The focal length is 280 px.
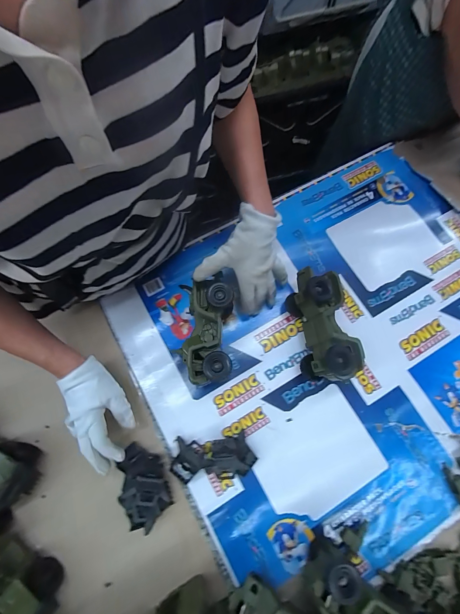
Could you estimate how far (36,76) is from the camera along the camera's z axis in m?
0.152

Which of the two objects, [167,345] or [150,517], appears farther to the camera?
[167,345]

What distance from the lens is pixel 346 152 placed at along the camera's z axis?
2.278 feet

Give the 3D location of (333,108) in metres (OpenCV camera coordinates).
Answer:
(0.274, -0.525, 0.740)

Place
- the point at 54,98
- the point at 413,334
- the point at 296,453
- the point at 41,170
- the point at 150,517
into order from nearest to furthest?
1. the point at 54,98
2. the point at 41,170
3. the point at 150,517
4. the point at 296,453
5. the point at 413,334

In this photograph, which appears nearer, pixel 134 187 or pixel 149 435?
pixel 134 187

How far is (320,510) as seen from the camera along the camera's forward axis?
1.419 ft

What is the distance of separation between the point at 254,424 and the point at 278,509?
0.419ft

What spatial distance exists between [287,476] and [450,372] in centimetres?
34.0

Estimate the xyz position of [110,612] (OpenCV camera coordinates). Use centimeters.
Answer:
(-16.7, 42.7, 39.0)

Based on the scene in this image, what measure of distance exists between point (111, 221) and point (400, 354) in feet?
1.677

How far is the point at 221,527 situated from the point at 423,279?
1.851 ft

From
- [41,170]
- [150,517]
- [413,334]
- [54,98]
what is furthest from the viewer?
[413,334]

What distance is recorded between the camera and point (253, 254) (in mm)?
412

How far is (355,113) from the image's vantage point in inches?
24.83

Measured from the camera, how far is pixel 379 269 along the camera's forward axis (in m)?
0.549

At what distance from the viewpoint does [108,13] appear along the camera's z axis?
15.0 cm

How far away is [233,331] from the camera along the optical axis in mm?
512

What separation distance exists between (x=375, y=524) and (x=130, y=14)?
621 millimetres

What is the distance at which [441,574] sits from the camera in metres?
0.409

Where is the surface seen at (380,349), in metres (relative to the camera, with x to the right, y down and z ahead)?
(0.272, 0.077, 0.503)

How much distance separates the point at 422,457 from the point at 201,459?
36.0 cm

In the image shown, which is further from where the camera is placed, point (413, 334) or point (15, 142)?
point (413, 334)
